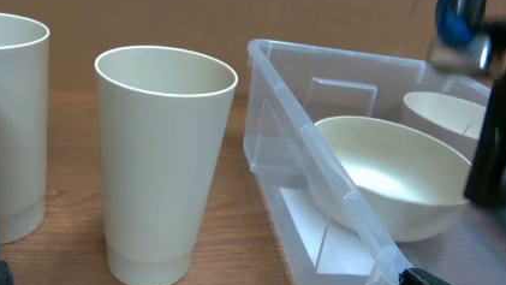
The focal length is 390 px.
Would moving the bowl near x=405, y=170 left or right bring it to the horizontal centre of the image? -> Left.
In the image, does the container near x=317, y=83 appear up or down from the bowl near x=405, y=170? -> Up.
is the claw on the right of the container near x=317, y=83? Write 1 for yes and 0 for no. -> 0
